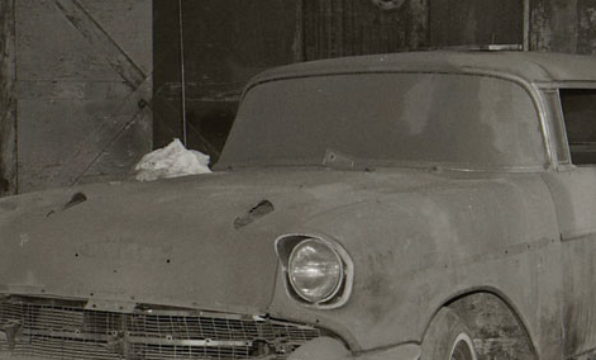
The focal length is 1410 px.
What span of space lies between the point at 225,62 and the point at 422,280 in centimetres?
752

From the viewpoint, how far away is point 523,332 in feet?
18.5

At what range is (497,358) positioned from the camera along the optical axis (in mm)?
5740

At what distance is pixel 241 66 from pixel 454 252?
24.0 feet

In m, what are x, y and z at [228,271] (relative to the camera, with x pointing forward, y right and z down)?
(4.81, -0.24, 0.31)

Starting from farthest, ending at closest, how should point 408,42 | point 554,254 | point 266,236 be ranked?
point 408,42 → point 554,254 → point 266,236

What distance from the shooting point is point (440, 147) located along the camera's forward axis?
5.95 m

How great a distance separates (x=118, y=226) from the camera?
514cm

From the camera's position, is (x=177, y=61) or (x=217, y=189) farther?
(x=177, y=61)

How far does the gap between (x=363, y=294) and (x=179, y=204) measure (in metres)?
0.92

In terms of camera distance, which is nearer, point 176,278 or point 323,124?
point 176,278

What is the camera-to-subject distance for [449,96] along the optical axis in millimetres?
6072

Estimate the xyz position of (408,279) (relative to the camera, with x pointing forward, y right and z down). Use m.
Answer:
(4.84, 0.38, 0.34)

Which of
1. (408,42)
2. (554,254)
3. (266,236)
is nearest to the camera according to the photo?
(266,236)

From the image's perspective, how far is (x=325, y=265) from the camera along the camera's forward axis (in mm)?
4661

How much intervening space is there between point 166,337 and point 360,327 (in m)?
0.73

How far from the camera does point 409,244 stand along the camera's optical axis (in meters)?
4.87

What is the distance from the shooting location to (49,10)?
12399 millimetres

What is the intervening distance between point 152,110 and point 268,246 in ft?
25.2

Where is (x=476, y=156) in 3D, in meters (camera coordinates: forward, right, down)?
(5.89, 0.75, -0.10)

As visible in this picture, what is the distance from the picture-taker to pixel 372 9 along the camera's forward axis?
1213cm

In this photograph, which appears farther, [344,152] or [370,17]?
[370,17]

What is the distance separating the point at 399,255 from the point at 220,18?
766cm
